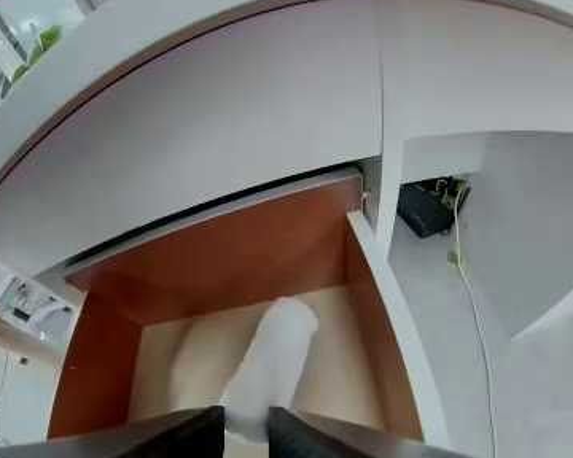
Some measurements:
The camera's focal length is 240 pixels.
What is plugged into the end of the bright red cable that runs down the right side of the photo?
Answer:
The cable running down the right side is white, not red, and its lower end is out of view.
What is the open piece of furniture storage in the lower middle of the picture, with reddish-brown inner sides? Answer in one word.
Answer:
Drawer
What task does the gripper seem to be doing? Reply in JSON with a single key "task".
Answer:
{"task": "placing a white object into or taking it out of an open drawer"}
What's the depth to the drawer at (94, 361)?
Answer:
17.3 centimeters
Which of the spot at pixel (325, 85) and the spot at pixel (48, 333) is at the greater distance from the camera?
Answer:
The spot at pixel (48, 333)
